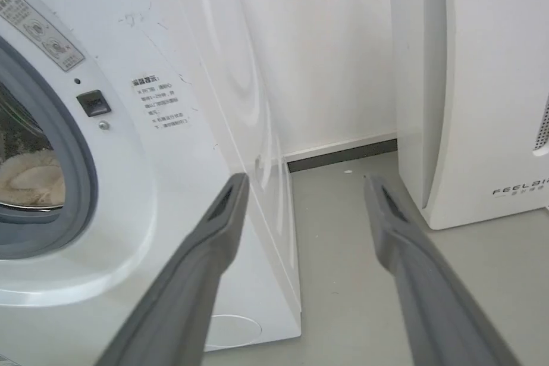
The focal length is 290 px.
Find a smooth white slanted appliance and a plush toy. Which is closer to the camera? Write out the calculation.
Smooth white slanted appliance: at (97, 118), depth ≈ 27.2 cm
Plush toy: at (28, 178), depth ≈ 44.0 cm
Depths: 27.2 < 44.0
Closer to the camera: smooth white slanted appliance
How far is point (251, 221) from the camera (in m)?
0.34
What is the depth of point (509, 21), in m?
0.37
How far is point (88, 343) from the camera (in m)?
0.47
